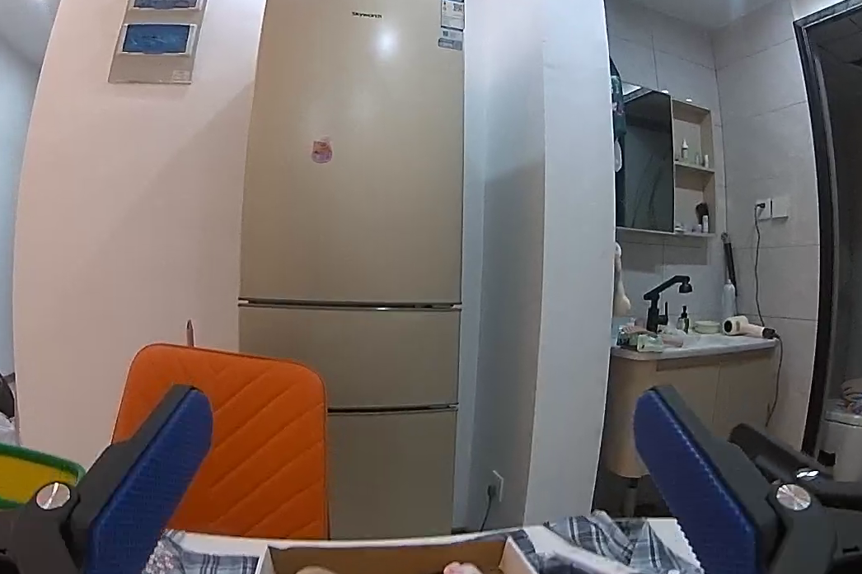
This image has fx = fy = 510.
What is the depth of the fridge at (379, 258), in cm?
119.5
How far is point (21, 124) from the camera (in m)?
2.668
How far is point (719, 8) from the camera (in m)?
1.955
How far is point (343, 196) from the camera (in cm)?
114.6
